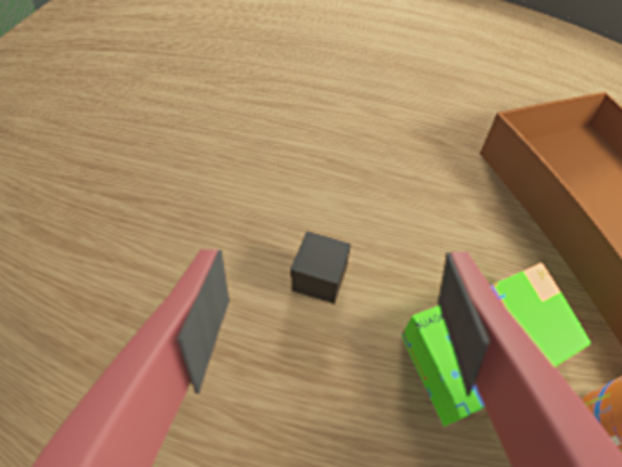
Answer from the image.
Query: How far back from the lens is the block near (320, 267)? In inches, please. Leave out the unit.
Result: 9.4
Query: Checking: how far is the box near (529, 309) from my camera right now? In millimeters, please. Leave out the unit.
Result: 219
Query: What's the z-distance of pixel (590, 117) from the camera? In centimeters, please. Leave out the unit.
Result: 36.7
